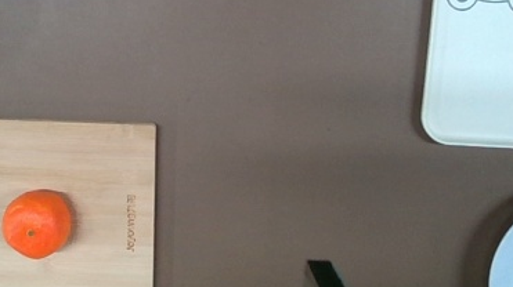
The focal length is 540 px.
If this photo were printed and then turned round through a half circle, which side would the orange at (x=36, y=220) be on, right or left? right
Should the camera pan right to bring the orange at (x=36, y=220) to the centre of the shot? no
